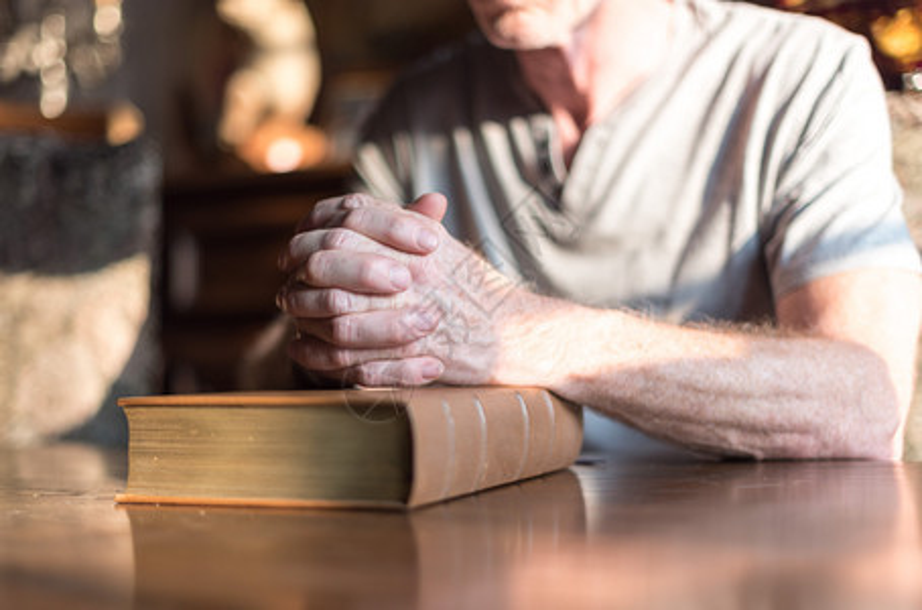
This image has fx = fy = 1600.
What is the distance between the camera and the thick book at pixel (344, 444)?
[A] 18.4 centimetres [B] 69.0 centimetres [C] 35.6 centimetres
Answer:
B
